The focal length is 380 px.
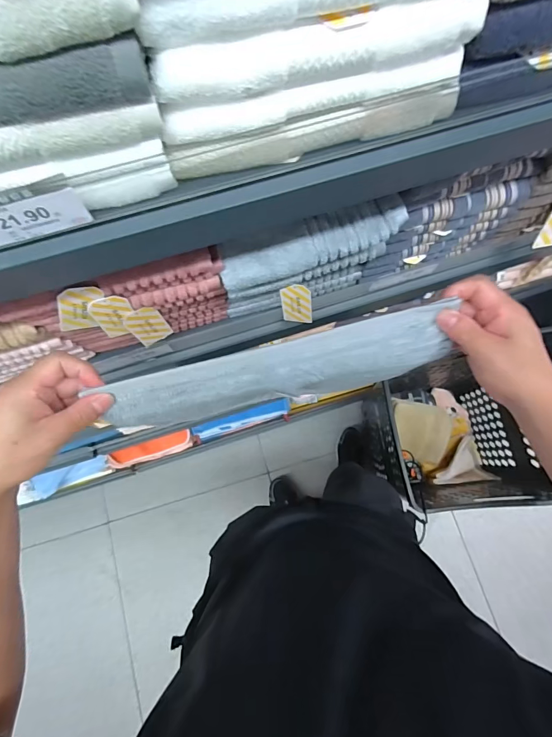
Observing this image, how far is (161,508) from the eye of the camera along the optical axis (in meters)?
1.496

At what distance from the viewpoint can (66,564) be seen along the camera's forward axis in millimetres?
1496

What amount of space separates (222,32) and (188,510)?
156.2cm

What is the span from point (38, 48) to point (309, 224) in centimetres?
26.0

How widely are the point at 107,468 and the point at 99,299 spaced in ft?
3.613

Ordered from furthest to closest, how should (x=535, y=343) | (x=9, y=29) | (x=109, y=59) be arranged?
(x=535, y=343), (x=109, y=59), (x=9, y=29)

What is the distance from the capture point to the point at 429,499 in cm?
108.0

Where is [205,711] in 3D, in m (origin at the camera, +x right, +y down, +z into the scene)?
(-0.045, 0.220, 0.241)

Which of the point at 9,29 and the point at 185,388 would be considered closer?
the point at 9,29

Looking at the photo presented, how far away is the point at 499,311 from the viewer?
324 millimetres

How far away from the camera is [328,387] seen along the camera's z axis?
43.2 cm

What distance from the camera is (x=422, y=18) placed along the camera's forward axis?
21.1 centimetres

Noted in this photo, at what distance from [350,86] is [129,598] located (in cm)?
171.9

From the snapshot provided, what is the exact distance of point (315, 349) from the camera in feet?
1.096

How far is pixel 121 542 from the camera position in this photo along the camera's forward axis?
1.478 m

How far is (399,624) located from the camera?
26.4 centimetres

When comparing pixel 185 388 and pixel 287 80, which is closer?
pixel 287 80

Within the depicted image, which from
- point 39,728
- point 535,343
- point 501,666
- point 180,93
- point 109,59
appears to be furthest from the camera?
point 39,728

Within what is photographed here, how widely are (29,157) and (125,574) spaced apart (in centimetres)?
161.5

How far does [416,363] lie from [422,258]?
22.8 centimetres

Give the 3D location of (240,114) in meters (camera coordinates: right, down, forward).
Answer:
(-0.022, -0.159, 0.235)

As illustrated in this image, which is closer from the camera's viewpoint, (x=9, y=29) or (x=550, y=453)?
(x=9, y=29)

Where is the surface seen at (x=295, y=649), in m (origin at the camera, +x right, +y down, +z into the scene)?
(0.014, 0.201, 0.269)
